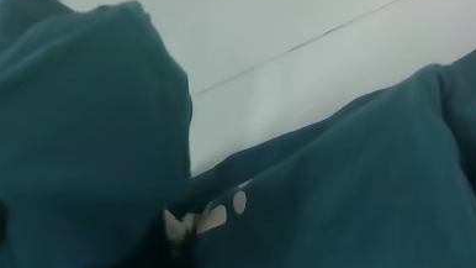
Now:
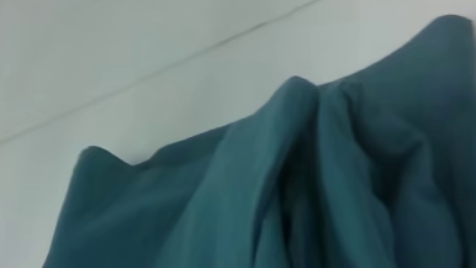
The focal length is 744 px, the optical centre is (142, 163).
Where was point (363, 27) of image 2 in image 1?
[445, 24]
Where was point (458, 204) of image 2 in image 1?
out of view
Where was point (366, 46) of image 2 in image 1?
[449, 42]
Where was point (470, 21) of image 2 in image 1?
out of view
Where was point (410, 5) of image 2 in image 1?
out of view
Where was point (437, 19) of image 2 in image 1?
out of view
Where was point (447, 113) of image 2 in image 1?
out of view
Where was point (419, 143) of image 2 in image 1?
out of view
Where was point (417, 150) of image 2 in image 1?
out of view
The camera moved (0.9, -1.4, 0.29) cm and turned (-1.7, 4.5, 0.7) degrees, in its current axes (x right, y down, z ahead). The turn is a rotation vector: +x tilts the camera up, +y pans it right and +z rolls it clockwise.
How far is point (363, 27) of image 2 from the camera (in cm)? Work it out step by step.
In image 1: (445, 24)
Lens distortion: small
Corrected for the turn = (445, 24) rotated by (1.7, -4.5, -0.7) degrees = (379, 2)
Shift in y = 2 - 27 = -25 px
Pixels from centre = 2 - 163 = -161 px
Depth = (focal length * move down - pixels from centre * move ahead) / shift = (744 * (-1.4) - (-161) * 0.29) / (-25) = (-1041.6 - (-46.69)) / (-25) = -994.91 / (-25) = 39.8 cm
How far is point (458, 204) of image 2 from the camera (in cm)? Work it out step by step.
In image 1: out of view, so can't triangulate
Depth: about 30.1 cm
